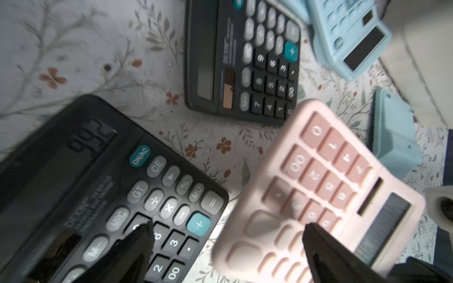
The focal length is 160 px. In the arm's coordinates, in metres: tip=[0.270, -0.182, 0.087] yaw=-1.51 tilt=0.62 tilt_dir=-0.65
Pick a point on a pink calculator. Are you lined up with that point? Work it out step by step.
Pink calculator: at (320, 180)
Spot straight below the gripper: (226, 231)
Offset right in the picture ≈ 0.063 m
Offset up in the picture ≈ 0.025 m
Picture right, in the arm's axes = (cos(yaw), sin(yaw)) = (cos(-1.51), sin(-1.51)) = (0.061, -0.998)
Picture up, in the arm's axes = (-sin(yaw), cos(yaw)) = (0.998, 0.061)
Move = offset right * picture right + offset up * picture up = 0.063 * (0.061, -0.998) + 0.025 * (0.998, 0.061) = (0.029, -0.061) m
New position = tip + move = (0.270, -0.182) + (0.029, -0.061) = (0.299, -0.243) m
Length of the move = sqrt(0.029^2 + (-0.061)^2) = 0.068 m
Lined up (within 0.02 m)? 0.068 >= 0.02, so no
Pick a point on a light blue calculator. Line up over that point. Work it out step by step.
Light blue calculator: at (353, 36)
Spot straight below the gripper: (226, 231)
Offset right in the picture ≈ 0.200 m
Offset up in the picture ≈ 0.176 m
Picture right, in the arm's axes = (cos(yaw), sin(yaw)) = (cos(-1.51), sin(-1.51)) = (0.061, -0.998)
Picture up, in the arm's axes = (-sin(yaw), cos(yaw)) = (0.998, 0.061)
Move = offset right * picture right + offset up * picture up = 0.200 * (0.061, -0.998) + 0.176 * (0.998, 0.061) = (0.188, -0.189) m
New position = tip + move = (0.270, -0.182) + (0.188, -0.189) = (0.458, -0.371) m
Length of the move = sqrt(0.188^2 + (-0.189)^2) = 0.267 m
Lined up before moving (within 0.02 m)? 0.267 >= 0.02, so no
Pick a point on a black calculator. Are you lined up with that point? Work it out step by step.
Black calculator: at (92, 177)
Spot straight below the gripper: (226, 231)
Offset right in the picture ≈ -0.075 m
Offset up in the picture ≈ 0.029 m
Picture right, in the arm's axes = (cos(yaw), sin(yaw)) = (cos(-1.51), sin(-1.51)) = (0.061, -0.998)
Picture up, in the arm's axes = (-sin(yaw), cos(yaw)) = (0.998, 0.061)
Move = offset right * picture right + offset up * picture up = -0.075 * (0.061, -0.998) + 0.029 * (0.998, 0.061) = (0.024, 0.077) m
New position = tip + move = (0.270, -0.182) + (0.024, 0.077) = (0.294, -0.105) m
Length of the move = sqrt(0.024^2 + 0.077^2) = 0.081 m
Lined up (within 0.02 m)? 0.081 >= 0.02, so no
